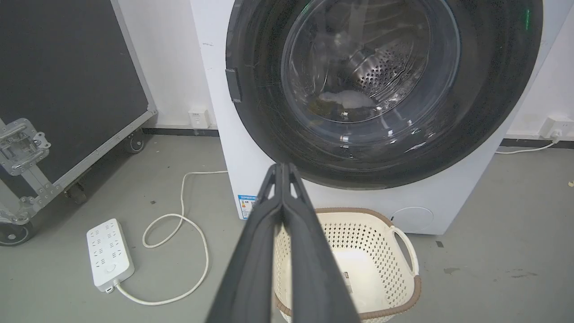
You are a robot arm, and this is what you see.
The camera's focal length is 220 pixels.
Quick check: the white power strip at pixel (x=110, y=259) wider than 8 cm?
yep

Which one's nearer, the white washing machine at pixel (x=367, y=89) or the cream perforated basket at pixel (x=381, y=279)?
Should be the white washing machine.

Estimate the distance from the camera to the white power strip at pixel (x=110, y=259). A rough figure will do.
Its depth is about 62 cm.

